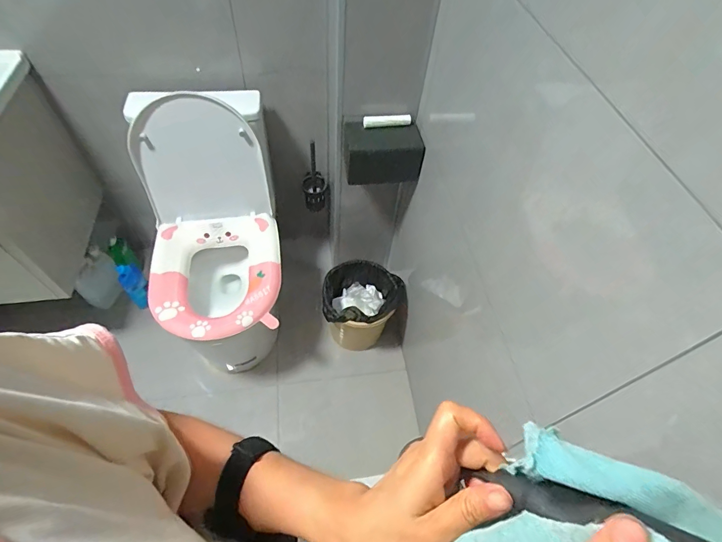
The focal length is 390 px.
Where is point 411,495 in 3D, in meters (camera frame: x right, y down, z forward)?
(0.032, 0.141, 0.243)

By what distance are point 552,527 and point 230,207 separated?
1458 millimetres

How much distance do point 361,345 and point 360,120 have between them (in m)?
0.831

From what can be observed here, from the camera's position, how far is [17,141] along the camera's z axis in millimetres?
1083

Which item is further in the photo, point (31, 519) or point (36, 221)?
point (36, 221)

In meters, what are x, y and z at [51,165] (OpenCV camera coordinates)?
(-0.931, -0.316, 1.159)

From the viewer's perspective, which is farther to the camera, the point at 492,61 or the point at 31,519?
the point at 492,61

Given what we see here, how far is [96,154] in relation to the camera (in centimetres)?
115.6

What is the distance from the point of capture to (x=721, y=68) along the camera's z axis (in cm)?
91.2

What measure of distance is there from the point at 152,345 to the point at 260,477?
133.2 cm

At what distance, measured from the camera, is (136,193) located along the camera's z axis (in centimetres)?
130.7

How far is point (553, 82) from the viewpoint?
3.446 ft

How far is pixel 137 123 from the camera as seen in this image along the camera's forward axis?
1001 millimetres

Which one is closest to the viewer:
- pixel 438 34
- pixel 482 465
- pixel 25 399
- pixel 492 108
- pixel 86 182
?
pixel 25 399

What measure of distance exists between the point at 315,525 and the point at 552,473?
16.6 centimetres

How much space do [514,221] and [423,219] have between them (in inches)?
12.25

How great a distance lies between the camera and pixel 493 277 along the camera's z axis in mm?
1423

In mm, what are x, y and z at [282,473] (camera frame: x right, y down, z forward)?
(-62, 160, 304)

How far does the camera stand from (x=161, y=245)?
3.962 ft

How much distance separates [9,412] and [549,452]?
26.4 centimetres

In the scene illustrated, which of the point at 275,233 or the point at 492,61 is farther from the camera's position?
the point at 275,233

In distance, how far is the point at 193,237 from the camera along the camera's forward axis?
1.206 meters

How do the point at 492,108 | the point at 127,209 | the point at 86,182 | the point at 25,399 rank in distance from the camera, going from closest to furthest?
the point at 25,399 → the point at 492,108 → the point at 86,182 → the point at 127,209
